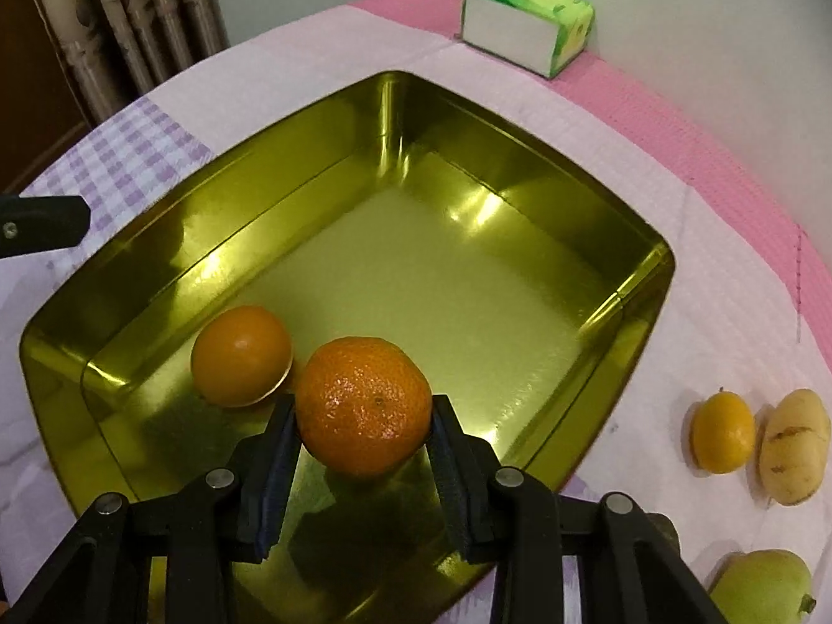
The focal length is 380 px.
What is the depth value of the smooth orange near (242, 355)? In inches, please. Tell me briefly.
The depth of the smooth orange near (242, 355) is 5.0 in.

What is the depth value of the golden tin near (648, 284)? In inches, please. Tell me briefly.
The depth of the golden tin near (648, 284) is 5.3 in.

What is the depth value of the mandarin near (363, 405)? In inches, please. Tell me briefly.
The depth of the mandarin near (363, 405) is 3.8 in.

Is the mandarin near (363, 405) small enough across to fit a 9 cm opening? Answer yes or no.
Yes.

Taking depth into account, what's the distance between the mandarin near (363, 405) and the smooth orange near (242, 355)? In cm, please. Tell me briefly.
Between the mandarin near (363, 405) and the smooth orange near (242, 355), the distance is 5.3 cm.

